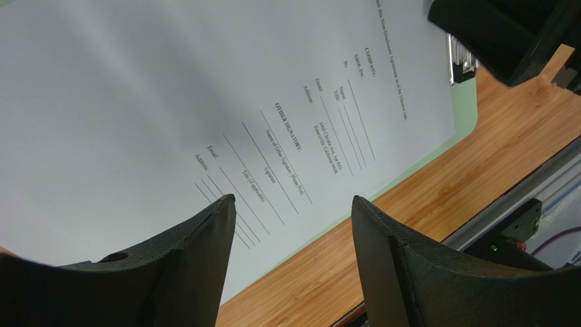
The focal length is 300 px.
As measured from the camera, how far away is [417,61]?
0.700 ft

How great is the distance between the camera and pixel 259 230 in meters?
0.215

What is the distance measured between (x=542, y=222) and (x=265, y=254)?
1.430ft

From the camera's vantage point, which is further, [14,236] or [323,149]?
[323,149]

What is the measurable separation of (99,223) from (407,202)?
9.67 inches

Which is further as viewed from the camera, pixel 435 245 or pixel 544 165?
pixel 544 165

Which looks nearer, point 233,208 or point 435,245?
point 435,245

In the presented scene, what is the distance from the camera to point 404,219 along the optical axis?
0.947ft

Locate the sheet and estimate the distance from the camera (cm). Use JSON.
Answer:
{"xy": [170, 102], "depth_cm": 15.4}

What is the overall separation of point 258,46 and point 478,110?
217 mm

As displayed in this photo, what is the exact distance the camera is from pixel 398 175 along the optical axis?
0.257m

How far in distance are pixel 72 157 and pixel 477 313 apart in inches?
6.82

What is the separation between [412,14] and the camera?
0.640 feet

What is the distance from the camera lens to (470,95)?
252 millimetres

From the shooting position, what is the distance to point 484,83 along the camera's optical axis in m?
0.257

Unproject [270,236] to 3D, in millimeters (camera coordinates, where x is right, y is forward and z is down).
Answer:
(-18, 222, 53)

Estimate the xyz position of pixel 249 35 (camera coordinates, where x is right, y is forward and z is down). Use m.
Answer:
(-0.024, 0.157, -0.070)

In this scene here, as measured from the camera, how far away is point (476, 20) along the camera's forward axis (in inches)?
6.36
